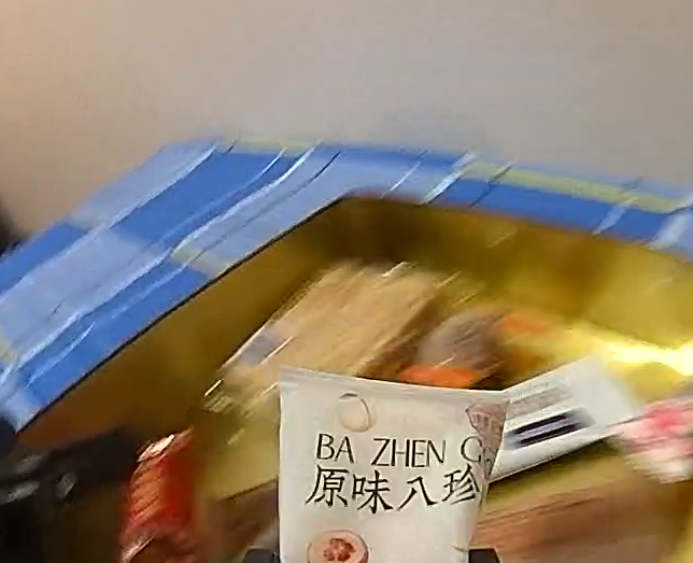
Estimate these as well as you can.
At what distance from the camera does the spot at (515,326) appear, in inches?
About 12.0 inches

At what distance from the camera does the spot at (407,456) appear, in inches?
About 4.7 inches

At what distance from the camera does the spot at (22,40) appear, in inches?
About 46.2 inches

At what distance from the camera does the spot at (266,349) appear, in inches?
About 12.8 inches

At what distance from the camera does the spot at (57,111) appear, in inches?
About 48.6 inches

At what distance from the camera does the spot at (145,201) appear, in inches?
About 27.7 inches

